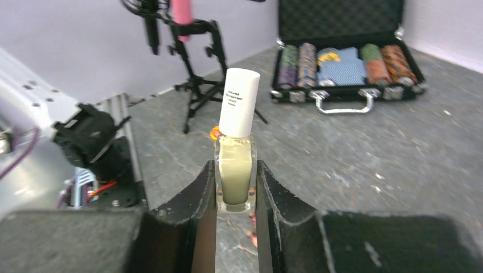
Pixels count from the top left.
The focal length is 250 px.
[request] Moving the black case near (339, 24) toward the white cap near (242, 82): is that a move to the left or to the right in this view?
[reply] Left
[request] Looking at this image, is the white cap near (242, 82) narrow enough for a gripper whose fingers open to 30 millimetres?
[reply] Yes
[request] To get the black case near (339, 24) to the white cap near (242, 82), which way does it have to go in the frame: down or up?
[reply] Down
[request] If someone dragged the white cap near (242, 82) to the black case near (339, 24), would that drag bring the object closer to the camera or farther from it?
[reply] Farther
